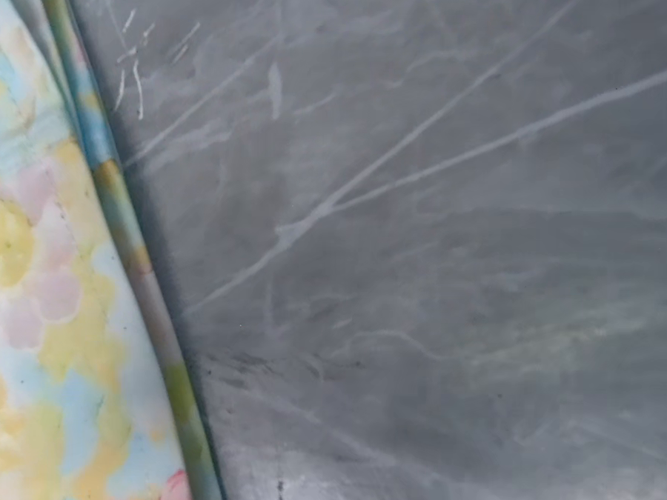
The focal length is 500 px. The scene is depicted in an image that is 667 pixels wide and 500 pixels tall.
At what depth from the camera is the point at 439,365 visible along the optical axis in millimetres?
121

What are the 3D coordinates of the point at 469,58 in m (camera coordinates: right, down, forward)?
(0.025, -0.036, 0.117)

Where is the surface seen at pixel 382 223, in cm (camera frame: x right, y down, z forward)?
(0.9, -0.5, 11.9)

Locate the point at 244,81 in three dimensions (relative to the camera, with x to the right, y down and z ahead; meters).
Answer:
(-0.022, -0.037, 0.119)

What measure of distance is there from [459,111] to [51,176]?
0.096 m

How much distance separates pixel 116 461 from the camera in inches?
4.64

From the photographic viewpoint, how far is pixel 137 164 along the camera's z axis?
120 millimetres

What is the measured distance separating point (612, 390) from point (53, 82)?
0.141 m

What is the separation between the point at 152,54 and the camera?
119 mm

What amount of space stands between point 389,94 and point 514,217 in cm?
3.5

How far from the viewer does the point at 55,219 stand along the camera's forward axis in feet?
0.381

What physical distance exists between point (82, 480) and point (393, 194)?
0.104 metres

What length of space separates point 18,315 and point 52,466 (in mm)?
40

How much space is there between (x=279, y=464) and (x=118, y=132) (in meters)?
0.088

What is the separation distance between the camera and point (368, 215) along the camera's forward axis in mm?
119

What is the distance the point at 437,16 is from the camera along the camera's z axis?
4.61 inches

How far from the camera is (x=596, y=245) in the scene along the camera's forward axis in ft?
0.388

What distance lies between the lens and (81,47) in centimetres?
11.8
